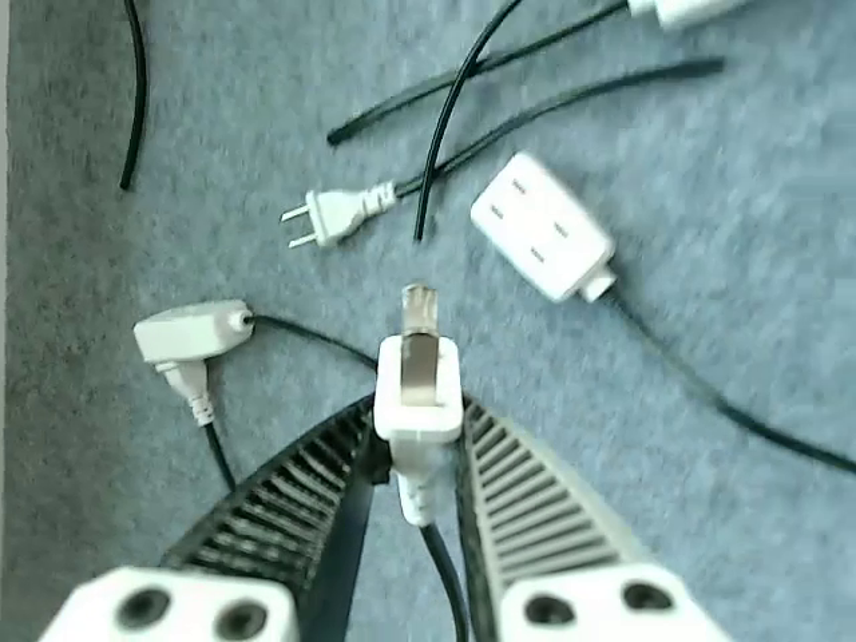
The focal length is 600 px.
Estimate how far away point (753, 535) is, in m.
0.223
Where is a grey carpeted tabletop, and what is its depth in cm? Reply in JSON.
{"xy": [749, 241], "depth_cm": 20.8}
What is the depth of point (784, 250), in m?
0.205
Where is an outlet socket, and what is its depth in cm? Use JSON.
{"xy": [542, 225], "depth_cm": 21.5}
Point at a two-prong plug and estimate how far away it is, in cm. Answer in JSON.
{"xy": [417, 368], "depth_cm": 11.9}
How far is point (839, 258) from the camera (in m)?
0.199
